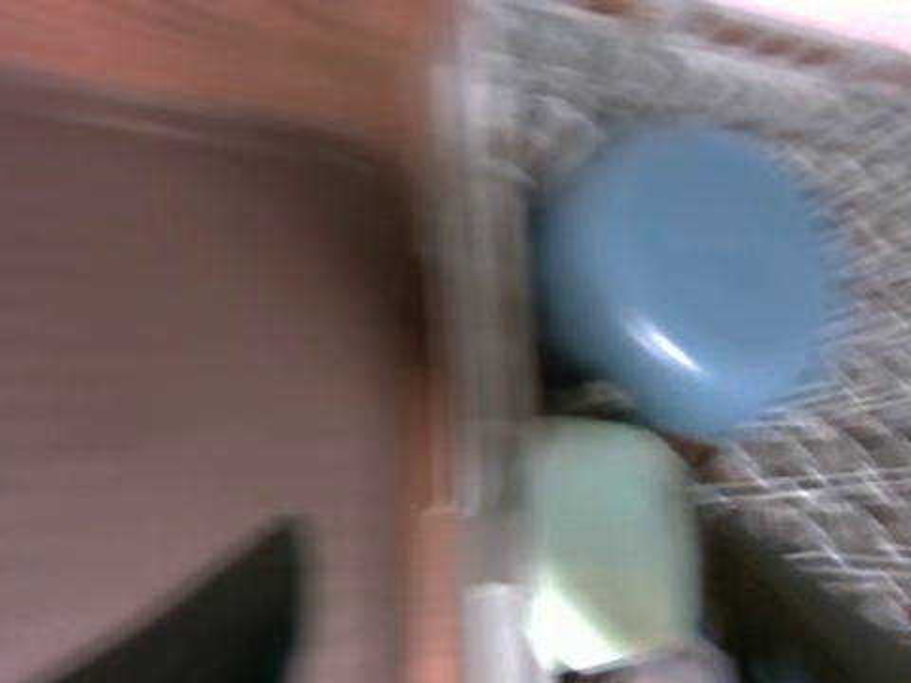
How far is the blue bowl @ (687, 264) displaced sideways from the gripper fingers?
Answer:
Right 10.3 centimetres.
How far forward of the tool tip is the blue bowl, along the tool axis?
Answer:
24.9 centimetres.
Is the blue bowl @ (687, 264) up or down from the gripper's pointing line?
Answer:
Down.
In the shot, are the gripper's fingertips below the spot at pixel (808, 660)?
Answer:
No.
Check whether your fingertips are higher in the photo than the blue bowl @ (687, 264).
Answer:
No.
